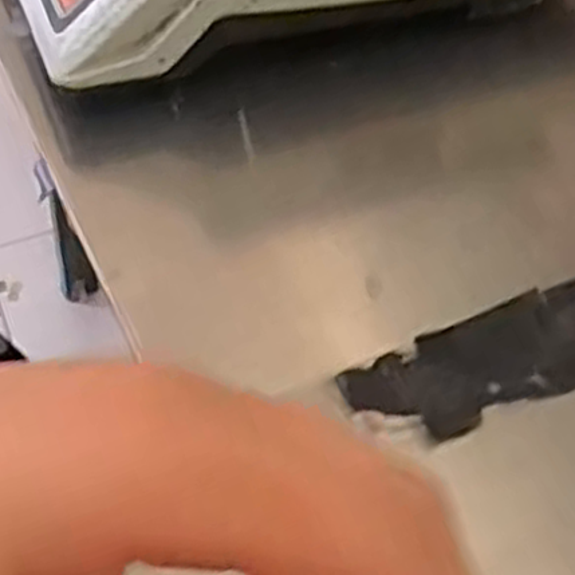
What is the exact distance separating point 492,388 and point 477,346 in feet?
0.06

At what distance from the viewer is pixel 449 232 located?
57.8cm

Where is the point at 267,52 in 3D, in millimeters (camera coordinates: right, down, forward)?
(-9, -114, 460)

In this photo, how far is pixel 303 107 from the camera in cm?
48.9

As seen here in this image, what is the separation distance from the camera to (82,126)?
45.9cm

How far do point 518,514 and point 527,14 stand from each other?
0.971 ft

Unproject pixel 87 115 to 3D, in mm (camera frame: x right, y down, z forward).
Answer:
(-97, -83, 455)

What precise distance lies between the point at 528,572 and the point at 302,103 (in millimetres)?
252

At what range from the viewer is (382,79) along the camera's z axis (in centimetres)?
49.9

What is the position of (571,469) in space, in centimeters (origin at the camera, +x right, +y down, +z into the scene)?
(9.3, 5.9, 34.9)

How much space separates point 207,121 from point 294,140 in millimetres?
49

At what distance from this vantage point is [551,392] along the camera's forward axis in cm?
36.8

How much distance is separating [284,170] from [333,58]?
6.5cm

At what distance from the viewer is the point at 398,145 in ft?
1.72

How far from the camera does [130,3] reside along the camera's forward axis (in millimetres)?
407

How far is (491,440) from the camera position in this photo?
1.155 ft

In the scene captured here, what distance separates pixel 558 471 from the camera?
348mm

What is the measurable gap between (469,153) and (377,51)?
0.11 metres
